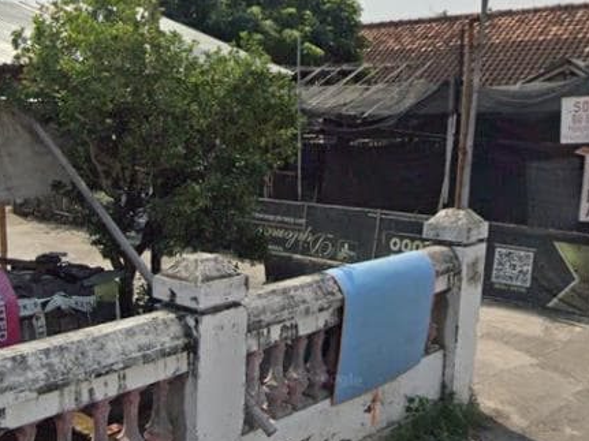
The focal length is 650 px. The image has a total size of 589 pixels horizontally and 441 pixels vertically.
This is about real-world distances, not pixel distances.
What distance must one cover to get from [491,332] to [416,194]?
296 centimetres

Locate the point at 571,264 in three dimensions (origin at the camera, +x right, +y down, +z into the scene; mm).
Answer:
(3707, 596, 8290)

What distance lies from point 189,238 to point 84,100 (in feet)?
5.26

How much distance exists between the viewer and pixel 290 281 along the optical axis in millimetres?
3969

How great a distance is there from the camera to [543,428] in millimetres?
5302

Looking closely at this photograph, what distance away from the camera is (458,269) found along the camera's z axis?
498cm

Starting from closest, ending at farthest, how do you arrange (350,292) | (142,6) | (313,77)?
(350,292) → (142,6) → (313,77)

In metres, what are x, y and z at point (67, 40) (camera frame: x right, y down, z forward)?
(-1.99, -1.61, 5.99)

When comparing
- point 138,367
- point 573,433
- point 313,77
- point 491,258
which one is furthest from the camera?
point 313,77

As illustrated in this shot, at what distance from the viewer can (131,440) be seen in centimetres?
329

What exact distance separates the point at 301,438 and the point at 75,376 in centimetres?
160

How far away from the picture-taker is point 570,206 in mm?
8372

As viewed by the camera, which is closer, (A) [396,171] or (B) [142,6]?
(B) [142,6]

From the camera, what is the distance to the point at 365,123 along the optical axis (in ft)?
33.1

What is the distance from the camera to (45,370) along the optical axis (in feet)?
9.39

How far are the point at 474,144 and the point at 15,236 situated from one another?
9864 mm

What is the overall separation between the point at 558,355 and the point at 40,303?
5.26 meters

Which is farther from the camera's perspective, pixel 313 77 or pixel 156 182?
pixel 313 77

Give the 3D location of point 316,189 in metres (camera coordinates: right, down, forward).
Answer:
(0.40, -0.56, 11.53)

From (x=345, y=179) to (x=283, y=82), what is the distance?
4382mm

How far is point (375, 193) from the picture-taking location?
10518 millimetres

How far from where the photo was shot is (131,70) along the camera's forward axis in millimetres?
5944

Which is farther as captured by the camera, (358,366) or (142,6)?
(142,6)
